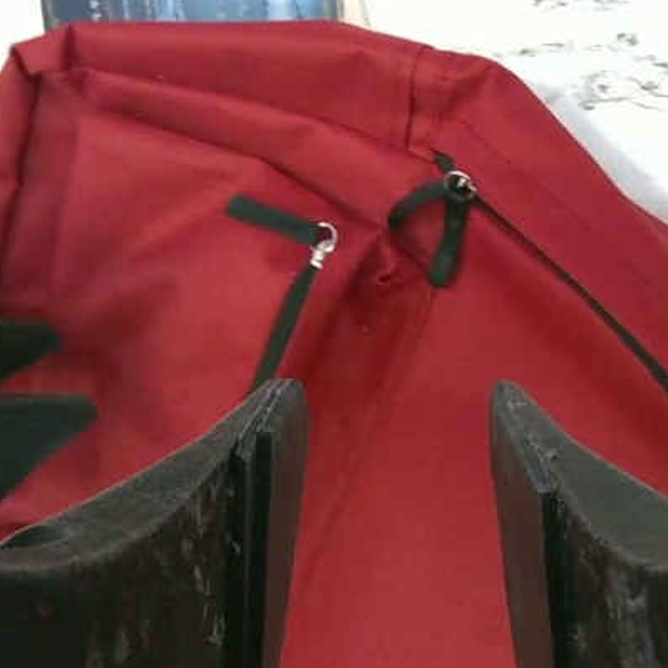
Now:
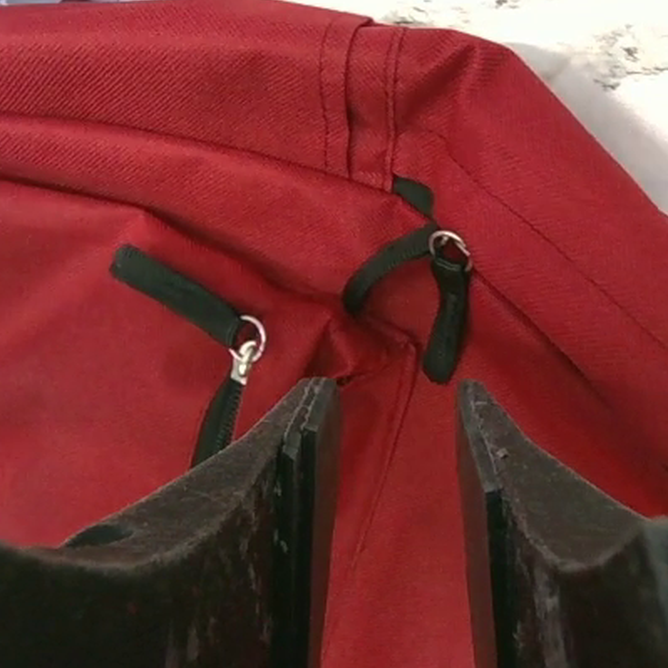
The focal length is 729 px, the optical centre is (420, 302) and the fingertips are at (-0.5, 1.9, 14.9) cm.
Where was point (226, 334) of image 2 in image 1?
[308, 237]
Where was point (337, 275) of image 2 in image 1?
[386, 209]
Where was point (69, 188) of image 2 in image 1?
[216, 141]
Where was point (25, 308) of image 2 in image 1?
[175, 217]
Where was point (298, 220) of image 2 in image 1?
[367, 173]
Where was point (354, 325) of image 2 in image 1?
[395, 242]
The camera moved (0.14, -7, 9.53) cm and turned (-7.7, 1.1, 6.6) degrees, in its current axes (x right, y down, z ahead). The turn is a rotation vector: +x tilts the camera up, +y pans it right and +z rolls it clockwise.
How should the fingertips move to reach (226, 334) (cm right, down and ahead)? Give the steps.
Match in image 1: (308, 237)
Lens distortion: small
Corrected for the turn = (308, 237) rotated by (7.7, -1.1, -6.6) degrees = (279, 151)
Shift in y = 151 - 334 = -183 px
Pixels from centre = 151 - 302 = -151 px
Depth = (focal length * move down - pixels from centre * move ahead) / shift = (729 * (-7) - (-151) * 9.53) / (-183) = (-5103 - (-1439.03)) / (-183) = -3663.97 / (-183) = 20.0 cm
Right of the camera = (x - centre x) * depth / focal length = (226 - 420) * 20.0 / 729 = -5.3 cm
Down from the camera = (y - centre y) * depth / focal length = (334 - 302) * 20.0 / 729 = 0.9 cm
From the fingertips = (right, down, depth) - fingertips = (-5.3, 0.9, 20.0) - (-0.5, 1.9, 14.9) = (-4.8, -1.0, 5.1) cm
Between the fingers? no
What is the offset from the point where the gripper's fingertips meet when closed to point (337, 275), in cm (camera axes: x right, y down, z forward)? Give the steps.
Match in image 1: (386, 209)
Lens distortion: small
Corrected for the turn = (386, 209) rotated by (7.7, -1.1, -6.6) degrees = (354, 113)
Shift in y = 113 - 275 = -162 px
Pixels from centre = 113 - 302 = -189 px
Depth = (focal length * move down - pixels from centre * move ahead) / shift = (729 * (-7) - (-189) * 9.53) / (-162) = (-5103 - (-1801.17)) / (-162) = -3301.83 / (-162) = 20.4 cm
Right of the camera = (x - centre x) * depth / focal length = (337 - 420) * 20.4 / 729 = -2.3 cm
Down from the camera = (y - centre y) * depth / focal length = (275 - 302) * 20.4 / 729 = -0.8 cm
From the fingertips = (right, down, depth) - fingertips = (-2.3, -0.8, 20.4) - (-0.5, 1.9, 14.9) = (-1.8, -2.7, 5.5) cm
Between the fingers? no
